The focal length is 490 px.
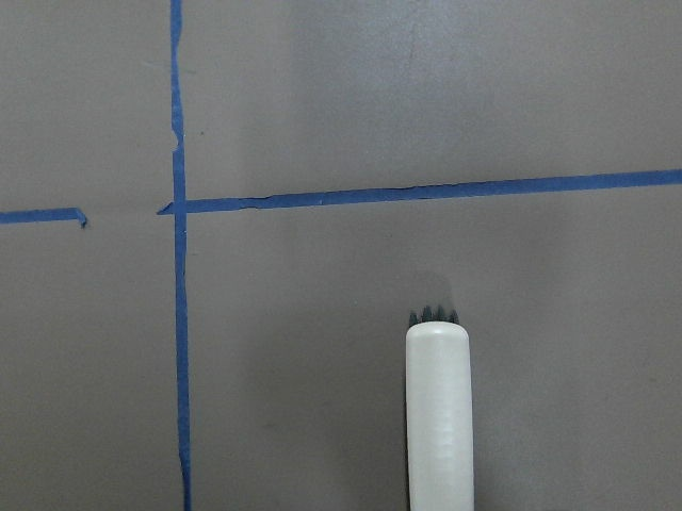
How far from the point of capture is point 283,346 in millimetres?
376

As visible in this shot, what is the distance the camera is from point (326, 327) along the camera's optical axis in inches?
14.63

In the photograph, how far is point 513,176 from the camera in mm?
354

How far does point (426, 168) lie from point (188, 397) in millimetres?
255

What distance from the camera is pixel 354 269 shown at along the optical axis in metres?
0.37

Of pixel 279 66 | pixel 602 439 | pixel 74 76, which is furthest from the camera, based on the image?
pixel 74 76

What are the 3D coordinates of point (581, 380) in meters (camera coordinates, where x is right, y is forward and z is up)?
(0.167, 0.344, -0.089)

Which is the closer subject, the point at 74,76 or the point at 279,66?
the point at 279,66

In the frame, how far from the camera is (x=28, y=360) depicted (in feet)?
1.34

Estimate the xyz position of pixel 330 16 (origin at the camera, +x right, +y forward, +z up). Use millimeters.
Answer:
(-9, 376, 182)

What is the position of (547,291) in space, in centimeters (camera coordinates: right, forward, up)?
(14.5, 34.9, -2.6)

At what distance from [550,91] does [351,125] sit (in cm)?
14.5

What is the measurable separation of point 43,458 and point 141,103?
0.30 m

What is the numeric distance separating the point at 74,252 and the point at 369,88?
0.27m

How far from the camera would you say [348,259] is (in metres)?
0.37

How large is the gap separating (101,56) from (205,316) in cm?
23.0

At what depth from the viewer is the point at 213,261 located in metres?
0.39

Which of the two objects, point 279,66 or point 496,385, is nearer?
point 496,385

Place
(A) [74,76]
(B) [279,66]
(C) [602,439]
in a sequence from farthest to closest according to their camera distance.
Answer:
(A) [74,76] > (B) [279,66] > (C) [602,439]

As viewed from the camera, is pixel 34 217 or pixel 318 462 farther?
pixel 34 217

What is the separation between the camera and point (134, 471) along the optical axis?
391 millimetres

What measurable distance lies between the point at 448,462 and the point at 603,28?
315 millimetres

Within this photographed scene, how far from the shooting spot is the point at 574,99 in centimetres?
34.9
